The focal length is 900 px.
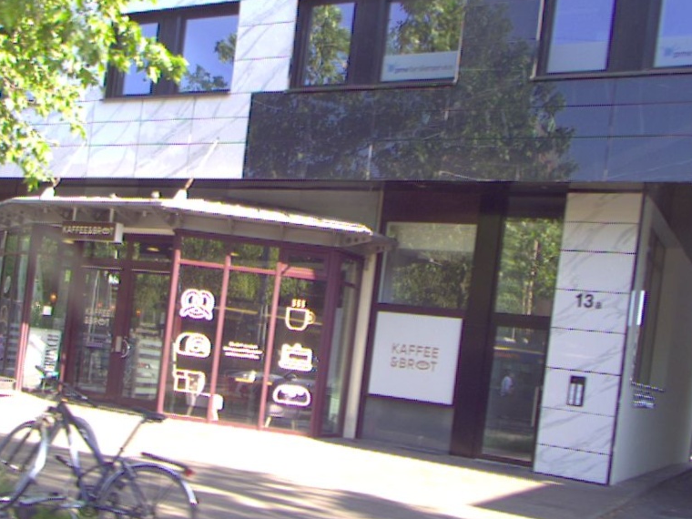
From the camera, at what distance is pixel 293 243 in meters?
15.0

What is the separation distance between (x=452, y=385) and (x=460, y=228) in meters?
2.62

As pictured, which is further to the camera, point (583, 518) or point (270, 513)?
point (583, 518)

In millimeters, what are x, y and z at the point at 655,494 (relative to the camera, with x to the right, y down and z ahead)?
(4855, 3588, 14347)

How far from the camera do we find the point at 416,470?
12.7 metres

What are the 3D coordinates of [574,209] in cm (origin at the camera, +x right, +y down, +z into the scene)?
(344, -69, 1425)

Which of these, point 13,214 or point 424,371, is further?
point 13,214

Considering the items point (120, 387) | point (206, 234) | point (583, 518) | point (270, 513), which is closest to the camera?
point (270, 513)

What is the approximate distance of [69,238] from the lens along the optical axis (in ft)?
51.3

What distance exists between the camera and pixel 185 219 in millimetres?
15005

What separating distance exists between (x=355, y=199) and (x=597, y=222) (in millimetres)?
4117

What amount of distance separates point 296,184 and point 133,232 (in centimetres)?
307

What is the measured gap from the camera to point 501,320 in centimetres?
1479

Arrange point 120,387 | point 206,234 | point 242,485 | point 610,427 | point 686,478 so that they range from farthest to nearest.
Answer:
point 686,478, point 120,387, point 206,234, point 610,427, point 242,485

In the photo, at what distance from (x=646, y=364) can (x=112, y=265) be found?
10.5 m

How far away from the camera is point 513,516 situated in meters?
9.73

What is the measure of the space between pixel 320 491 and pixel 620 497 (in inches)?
200

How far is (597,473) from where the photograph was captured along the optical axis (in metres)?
13.5

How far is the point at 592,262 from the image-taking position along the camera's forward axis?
552 inches

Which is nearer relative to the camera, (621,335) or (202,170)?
(621,335)

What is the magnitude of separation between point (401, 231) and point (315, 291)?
7.66 feet

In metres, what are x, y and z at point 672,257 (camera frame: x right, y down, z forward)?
(6.27, 0.01, 18.18)

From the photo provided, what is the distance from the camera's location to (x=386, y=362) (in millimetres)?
15528
